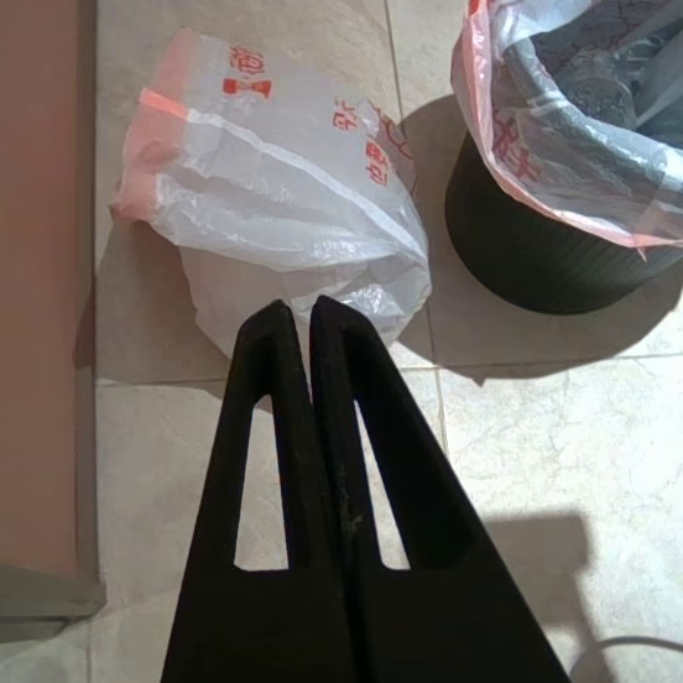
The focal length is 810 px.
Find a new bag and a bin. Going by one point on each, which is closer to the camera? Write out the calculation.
New bag: at (281, 180), depth ≈ 48.7 cm
Bin: at (540, 253), depth ≈ 62.9 cm
Depths: 48.7 < 62.9
Closer: new bag
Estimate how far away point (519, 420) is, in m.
0.701
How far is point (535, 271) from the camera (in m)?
0.658
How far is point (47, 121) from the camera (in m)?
0.624
